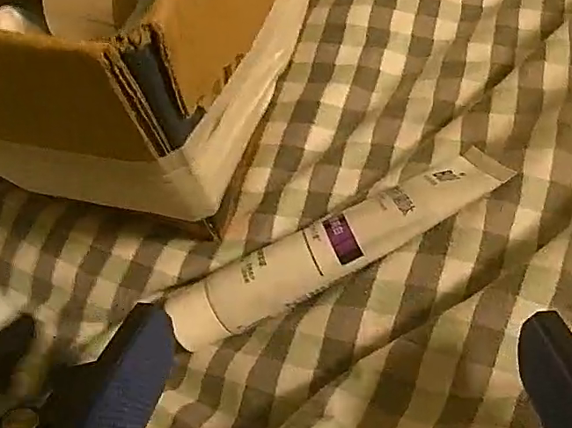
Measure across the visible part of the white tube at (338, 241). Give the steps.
True span: about 1.9 cm
Endpoints: (327, 217), (354, 272)
Span in the image = sqrt((354 - 327)^2 + (272 - 217)^2) = 61 px
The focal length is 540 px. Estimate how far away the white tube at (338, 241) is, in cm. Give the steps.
Distance = focal length * true span / span in the image = 540 * 1.9 / 61 = 16.8 cm
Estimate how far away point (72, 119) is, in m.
0.11
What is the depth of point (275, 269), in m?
0.16
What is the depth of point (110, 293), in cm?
17.4
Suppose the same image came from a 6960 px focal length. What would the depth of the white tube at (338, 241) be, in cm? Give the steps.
Distance = focal length * true span / span in the image = 6960 * 1.9 / 61 = 216.8 cm
